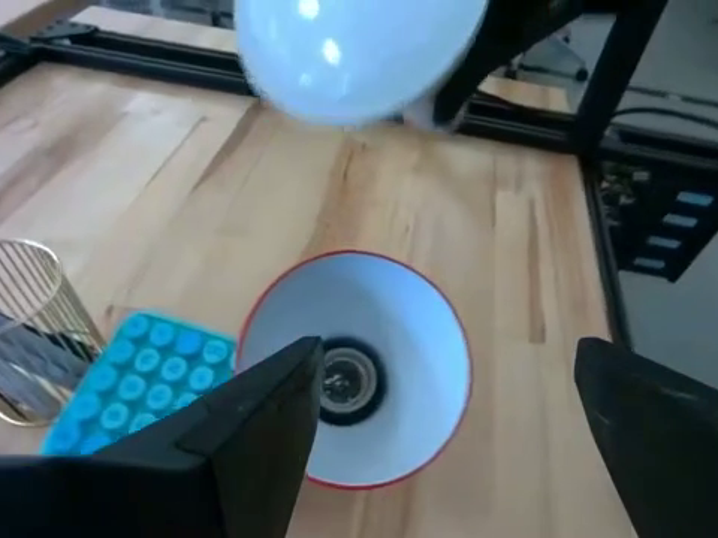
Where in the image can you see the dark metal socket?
(343, 381)

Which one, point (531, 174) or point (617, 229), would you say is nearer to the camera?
point (531, 174)

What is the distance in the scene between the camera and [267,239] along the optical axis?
48.6 cm

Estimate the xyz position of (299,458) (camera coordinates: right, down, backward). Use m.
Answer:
(-0.011, 0.035, -0.091)

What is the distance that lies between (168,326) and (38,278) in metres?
0.087

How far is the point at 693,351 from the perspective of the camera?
134.4 cm

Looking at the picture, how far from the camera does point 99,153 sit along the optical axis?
563 mm

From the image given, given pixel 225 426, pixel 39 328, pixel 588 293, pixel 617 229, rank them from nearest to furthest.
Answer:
pixel 225 426
pixel 39 328
pixel 588 293
pixel 617 229

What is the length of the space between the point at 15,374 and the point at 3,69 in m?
0.501

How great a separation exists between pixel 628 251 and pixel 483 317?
404 millimetres

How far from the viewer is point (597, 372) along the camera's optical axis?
90 millimetres

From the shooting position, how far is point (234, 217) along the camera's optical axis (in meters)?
0.505

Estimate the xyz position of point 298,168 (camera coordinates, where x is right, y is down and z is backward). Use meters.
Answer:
(-0.068, -0.115, -0.565)

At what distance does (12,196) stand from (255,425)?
551 mm

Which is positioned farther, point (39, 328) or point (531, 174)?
point (531, 174)

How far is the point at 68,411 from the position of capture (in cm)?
33.2

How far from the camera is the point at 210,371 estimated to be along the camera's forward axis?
0.347m

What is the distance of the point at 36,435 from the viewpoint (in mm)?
349
